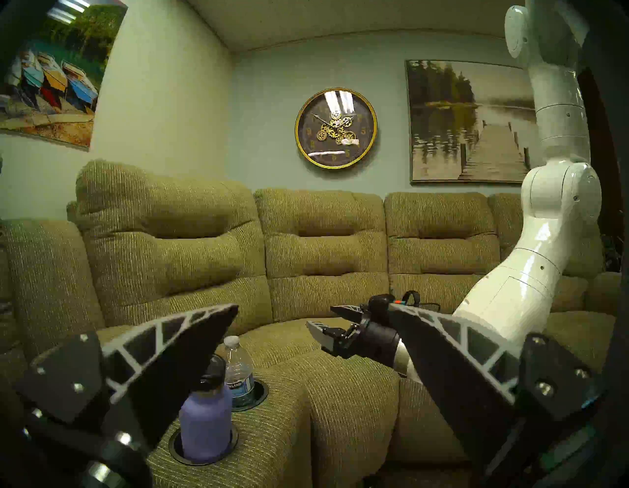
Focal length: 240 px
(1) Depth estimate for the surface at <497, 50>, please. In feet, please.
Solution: 4.5
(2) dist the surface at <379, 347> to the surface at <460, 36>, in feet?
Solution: 7.4
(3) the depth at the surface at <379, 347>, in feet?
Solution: 1.2
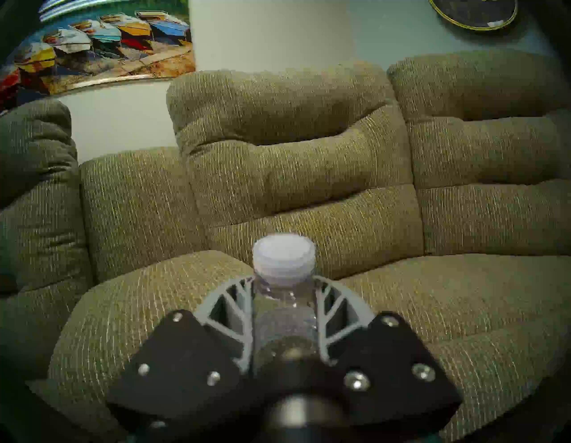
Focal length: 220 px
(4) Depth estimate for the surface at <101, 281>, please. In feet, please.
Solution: 1.5
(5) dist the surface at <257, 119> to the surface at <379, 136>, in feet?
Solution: 1.2
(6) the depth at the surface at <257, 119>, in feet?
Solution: 1.9
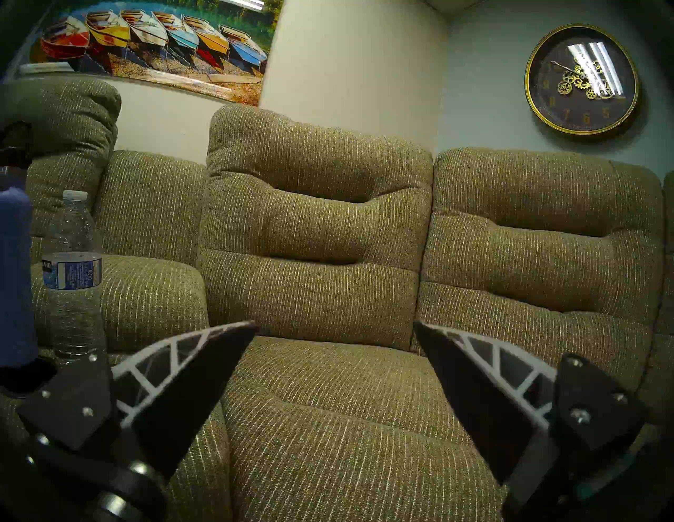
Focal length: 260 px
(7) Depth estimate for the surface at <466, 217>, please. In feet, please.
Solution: 2.3
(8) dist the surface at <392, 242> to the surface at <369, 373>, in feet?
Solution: 1.2
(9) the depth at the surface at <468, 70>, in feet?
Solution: 4.6
